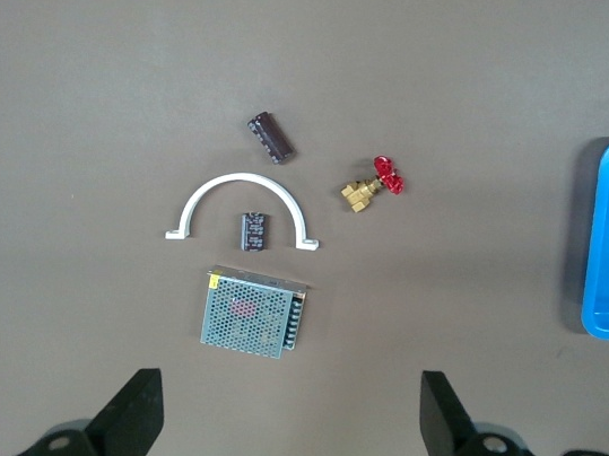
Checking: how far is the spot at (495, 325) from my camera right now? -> 59.2 cm.
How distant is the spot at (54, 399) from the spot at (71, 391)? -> 3.1 cm.
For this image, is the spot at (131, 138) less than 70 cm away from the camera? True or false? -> True.
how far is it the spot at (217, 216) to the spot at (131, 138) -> 15.0 cm.
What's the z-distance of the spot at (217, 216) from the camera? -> 59.1 cm.
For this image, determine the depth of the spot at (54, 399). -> 66.3 cm.
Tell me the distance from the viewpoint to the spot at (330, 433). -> 64.2 cm.
